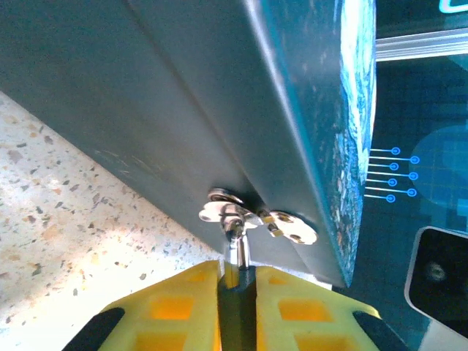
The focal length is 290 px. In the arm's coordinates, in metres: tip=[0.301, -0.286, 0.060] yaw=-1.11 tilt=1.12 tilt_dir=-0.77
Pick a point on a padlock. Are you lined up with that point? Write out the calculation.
Padlock: pixel (238, 311)
Going straight down, the gripper lands at: (130, 249)
Offset right in the picture ≈ -0.019 m, after correcting for the viewing angle (in raw pixels, the point is right of the landing spot)
Offset up in the picture ≈ 0.003 m
Picture right, in the arm's axes = (cos(yaw), sin(yaw)) = (cos(-1.11), sin(-1.11)) = (0.445, -0.896)
Picture up, in the arm's axes = (-sin(yaw), cos(yaw)) = (0.896, 0.445)
Move = offset right × picture right + offset up × picture up = -0.019 × (0.445, -0.896) + 0.003 × (0.896, 0.445) = (-0.006, 0.018) m
New position = tip + move = (0.301, -0.286) + (-0.006, 0.018) = (0.295, -0.268) m
Distance to move = √((-0.006)² + 0.018²) = 0.019 m
Lined up (within 0.02 m)? 0.019 < 0.02, so yes
